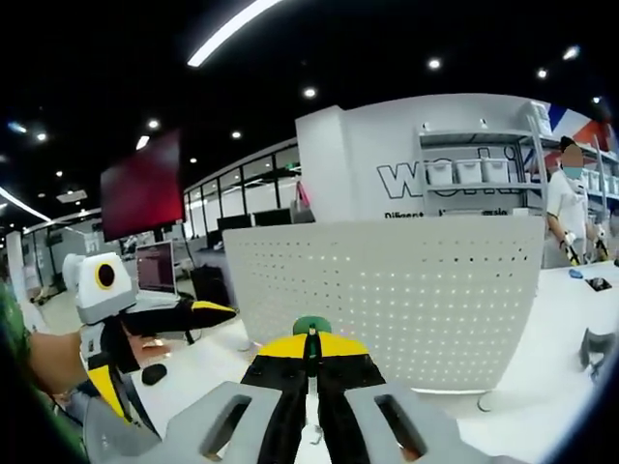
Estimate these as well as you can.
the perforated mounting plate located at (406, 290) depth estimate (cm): 30
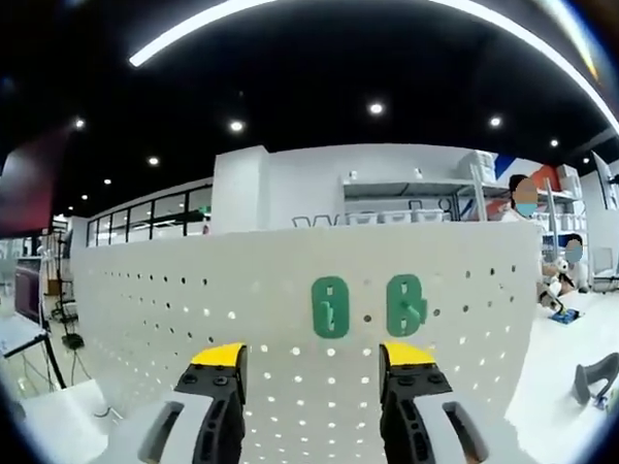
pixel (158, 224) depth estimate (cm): 367
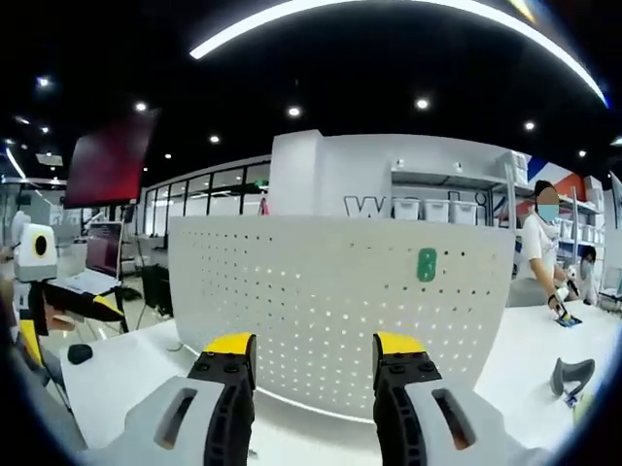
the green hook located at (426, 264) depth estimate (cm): 24
